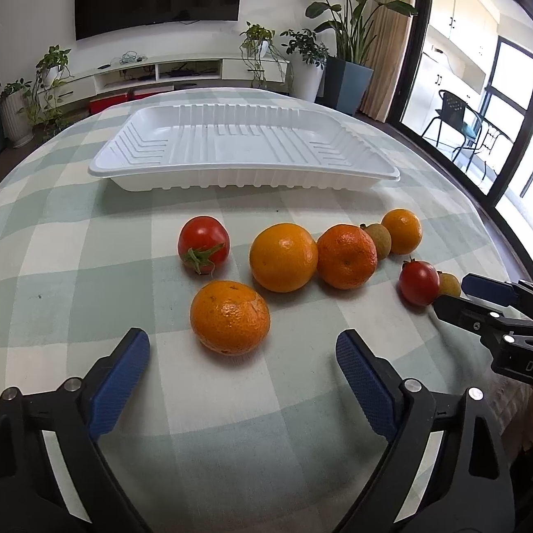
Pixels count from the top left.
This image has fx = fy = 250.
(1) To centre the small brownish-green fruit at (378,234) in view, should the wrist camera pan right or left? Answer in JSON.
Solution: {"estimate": "right"}
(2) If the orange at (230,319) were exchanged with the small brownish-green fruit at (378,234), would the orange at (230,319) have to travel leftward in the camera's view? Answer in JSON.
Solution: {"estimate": "no"}
